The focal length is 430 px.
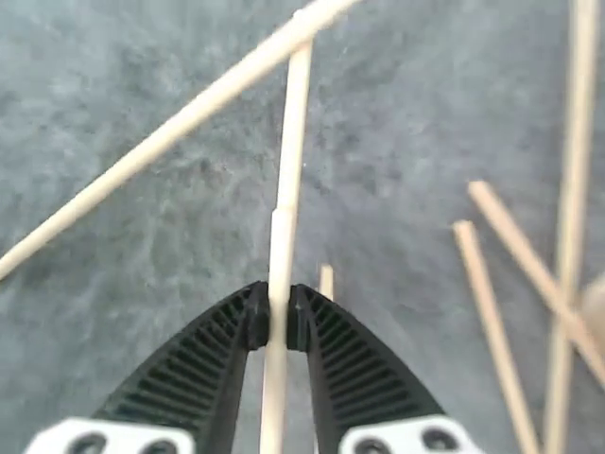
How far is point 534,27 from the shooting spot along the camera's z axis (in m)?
0.15

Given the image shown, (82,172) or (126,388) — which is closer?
(126,388)

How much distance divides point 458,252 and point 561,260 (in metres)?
0.04

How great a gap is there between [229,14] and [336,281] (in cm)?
10.2

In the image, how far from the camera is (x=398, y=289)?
0.16m

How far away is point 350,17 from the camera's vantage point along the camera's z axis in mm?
148

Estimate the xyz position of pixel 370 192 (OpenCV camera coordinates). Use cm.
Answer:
(2.2, -1.3, 15.7)

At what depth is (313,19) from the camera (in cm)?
14.6

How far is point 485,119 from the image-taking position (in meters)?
0.15

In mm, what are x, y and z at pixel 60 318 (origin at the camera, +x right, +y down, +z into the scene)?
(-97, 35, 166)

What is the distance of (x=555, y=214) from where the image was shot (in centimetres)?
15.8

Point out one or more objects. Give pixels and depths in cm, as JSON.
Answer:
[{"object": "loose chopstick", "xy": [285, 179], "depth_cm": 14.9}]

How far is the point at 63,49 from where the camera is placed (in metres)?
0.15

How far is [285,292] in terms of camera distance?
0.435 ft

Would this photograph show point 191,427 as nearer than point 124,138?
Yes

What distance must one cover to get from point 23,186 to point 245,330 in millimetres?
109

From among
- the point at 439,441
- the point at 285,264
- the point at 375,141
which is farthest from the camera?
the point at 375,141

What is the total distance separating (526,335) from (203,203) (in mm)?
133
